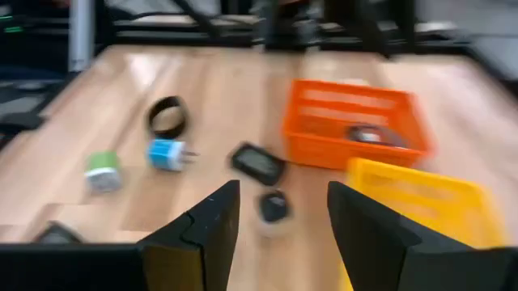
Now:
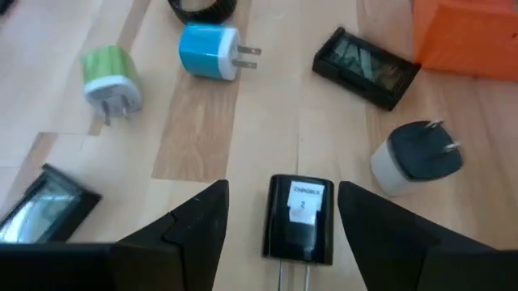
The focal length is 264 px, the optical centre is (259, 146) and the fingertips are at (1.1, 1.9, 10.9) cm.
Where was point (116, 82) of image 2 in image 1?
[107, 171]
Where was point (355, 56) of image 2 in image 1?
[253, 157]
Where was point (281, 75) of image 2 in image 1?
[210, 168]
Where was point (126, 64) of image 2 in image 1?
[115, 160]
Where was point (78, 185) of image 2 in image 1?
[70, 233]
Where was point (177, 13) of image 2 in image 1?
[149, 132]
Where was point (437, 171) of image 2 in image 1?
[278, 217]
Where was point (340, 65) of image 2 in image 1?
[243, 162]
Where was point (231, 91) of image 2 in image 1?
[179, 178]
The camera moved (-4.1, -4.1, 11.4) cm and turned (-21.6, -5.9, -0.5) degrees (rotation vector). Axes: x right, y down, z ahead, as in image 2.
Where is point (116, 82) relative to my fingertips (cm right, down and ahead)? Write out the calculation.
Same point in image 1: (107, 171)
Lens distortion: small
With the camera's turn undone = (107, 171) rotated by (21.6, 5.9, 0.5) degrees = (137, 69)
Disparity in x = 137 - 116 = 21 px
Pixels from centre = 137 - 259 = -122 px
Depth = (focal length * move right - pixels from centre * move ahead) / disparity = (264 * (-4.1) - (-122) * 11.4) / 21 = (-1082.4 - (-1390.8)) / 21 = 308.4 / 21 = 14.7 cm
Right of the camera = (x - centre x) * depth / focal length = (116 - 259) * 14.7 / 264 = -8.0 cm
Down from the camera = (y - centre y) * depth / focal length = (82 - 146) * 14.7 / 264 = -3.6 cm
Offset = (right, down, depth) - fingertips = (-8.0, -3.6, 14.7) - (1.1, 1.9, 10.9) = (-9.1, -5.5, 3.8) cm
Between the fingers? no
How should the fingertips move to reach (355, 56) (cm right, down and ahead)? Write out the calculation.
Same point in image 1: (253, 157)
Lens distortion: small
With the camera's turn undone = (253, 157) rotated by (21.6, 5.9, 0.5) degrees = (281, 54)
Disparity in x = 281 - 355 = -74 px
Pixels from centre = 281 - 259 = 22 px
Depth = (focal length * move right - pixels from centre * move ahead) / disparity = (264 * (-4.1) - 22 * 11.4) / (-74) = (-1082.4 - 250.8) / (-74) = -1333.2 / (-74) = 18.0 cm
Right of the camera = (x - centre x) * depth / focal length = (355 - 259) * 18.0 / 264 = 6.5 cm
Down from the camera = (y - centre y) * depth / focal length = (56 - 146) * 18.0 / 264 = -6.1 cm
Offset = (right, down, depth) - fingertips = (6.5, -6.1, 18.0) - (1.1, 1.9, 10.9) = (5.4, -8.0, 7.1) cm
Between the fingers? no
